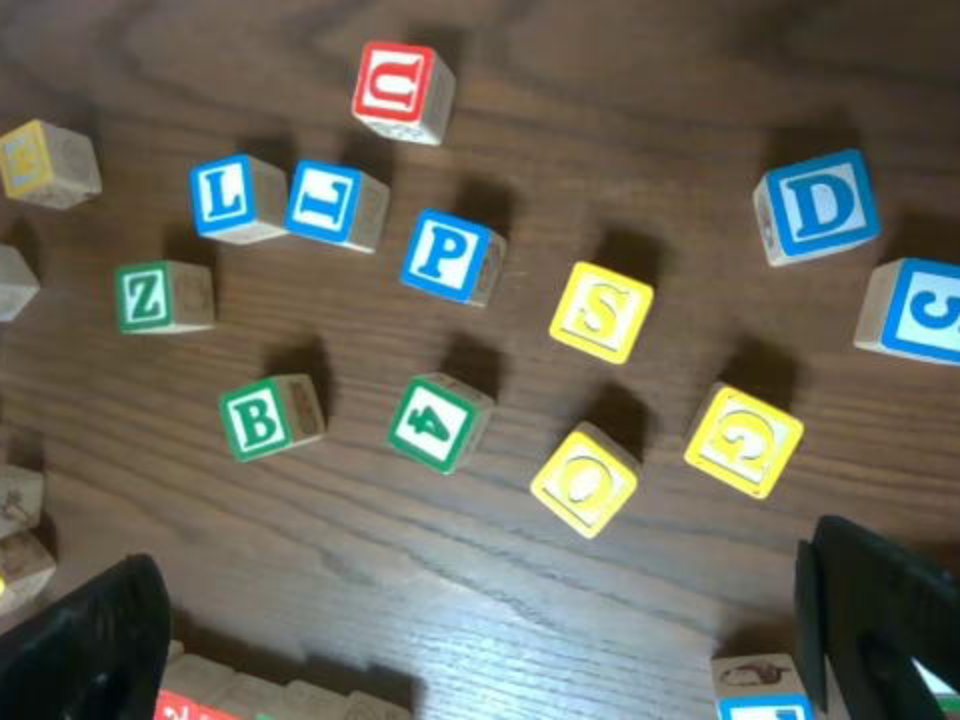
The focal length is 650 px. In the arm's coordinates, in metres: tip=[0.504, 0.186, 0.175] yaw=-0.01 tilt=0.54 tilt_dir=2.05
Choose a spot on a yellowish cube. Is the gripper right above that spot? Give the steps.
Yellowish cube: pixel (585, 481)
Where the gripper would land: (578, 471)
Error right in the image ≈ 0.002 m
Error up in the image ≈ -0.004 m
Image right, in the arm's axes = (cos(yaw), sin(yaw)) = (cos(-0.01), sin(-0.01)) = (1.000, -0.010)
Image up, in the arm's axes = (-sin(yaw), cos(yaw)) = (0.010, 1.000)
Move = error right * image right + error up * image up = 0.002 * (1.000, -0.010) + (-0.004) * (0.010, 1.000) = (0.002, -0.004) m
Goal = tip + move = (0.504, 0.186) + (0.002, -0.004) = (0.506, 0.182) m
Distance to move = sqrt(0.002^2 + (-0.004)^2) = 0.004 m
Lined up (within 0.02 m)? 0.004 < 0.02, so yes
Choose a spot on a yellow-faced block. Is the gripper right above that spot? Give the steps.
Yellow-faced block: pixel (745, 439)
Where the gripper would land: (578, 471)
Error right in the image ≈ 0.057 m
Error up in the image ≈ 0.013 m
Image right, in the arm's axes = (cos(yaw), sin(yaw)) = (cos(-0.01), sin(-0.01)) = (1.000, -0.010)
Image up, in the arm's axes = (-sin(yaw), cos(yaw)) = (0.010, 1.000)
Move = error right * image right + error up * image up = 0.057 * (1.000, -0.010) + 0.013 * (0.010, 1.000) = (0.057, 0.012) m
Goal = tip + move = (0.504, 0.186) + (0.057, 0.012) = (0.561, 0.198) m
Distance to move = sqrt(0.057^2 + 0.012^2) = 0.058 m
Lined up (within 0.02 m)? 0.058 >= 0.02, so no
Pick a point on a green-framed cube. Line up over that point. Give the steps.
Green-framed cube: pixel (447, 409)
Where the gripper would land: (578, 471)
Error right in the image ≈ -0.050 m
Error up in the image ≈ 0.021 m
Image right, in the arm's axes = (cos(yaw), sin(yaw)) = (cos(-0.01), sin(-0.01)) = (1.000, -0.010)
Image up, in the arm's axes = (-sin(yaw), cos(yaw)) = (0.010, 1.000)
Move = error right * image right + error up * image up = -0.050 * (1.000, -0.010) + 0.021 * (0.010, 1.000) = (-0.050, 0.022) m
Goal = tip + move = (0.504, 0.186) + (-0.050, 0.022) = (0.454, 0.208) m
Distance to move = sqrt((-0.050)^2 + 0.022^2) = 0.055 m
Lined up already (within 0.02 m)? 0.055 >= 0.02, so no
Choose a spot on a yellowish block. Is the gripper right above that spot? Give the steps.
Yellowish block: pixel (3, 571)
Where the gripper would land: (578, 471)
Error right in the image ≈ -0.285 m
Error up in the image ≈ -0.063 m
Image right, in the arm's axes = (cos(yaw), sin(yaw)) = (cos(-0.01), sin(-0.01)) = (1.000, -0.010)
Image up, in the arm's axes = (-sin(yaw), cos(yaw)) = (0.010, 1.000)
Move = error right * image right + error up * image up = -0.285 * (1.000, -0.010) + (-0.063) * (0.010, 1.000) = (-0.286, -0.060) m
Goal = tip + move = (0.504, 0.186) + (-0.286, -0.060) = (0.218, 0.126) m
Distance to move = sqrt((-0.286)^2 + (-0.060)^2) = 0.292 m
Lined up (within 0.02 m)? 0.292 >= 0.02, so no
